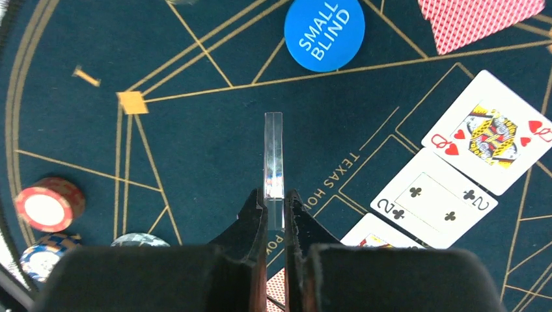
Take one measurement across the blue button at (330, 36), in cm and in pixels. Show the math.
Actual size ~ 4.9 cm
Opposite edges: (284, 36), (363, 36)
Size in pixels = 363 - 284 = 79 px
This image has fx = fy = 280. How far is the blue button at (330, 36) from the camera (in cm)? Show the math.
Distance = focal length * actual size / size in pixels = 280 * 4.9 / 79 = 17.4 cm
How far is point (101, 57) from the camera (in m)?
0.184
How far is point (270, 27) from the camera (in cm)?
17.9
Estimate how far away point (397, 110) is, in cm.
20.0
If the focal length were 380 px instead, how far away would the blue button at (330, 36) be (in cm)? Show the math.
Distance = focal length * actual size / size in pixels = 380 * 4.9 / 79 = 23.6 cm
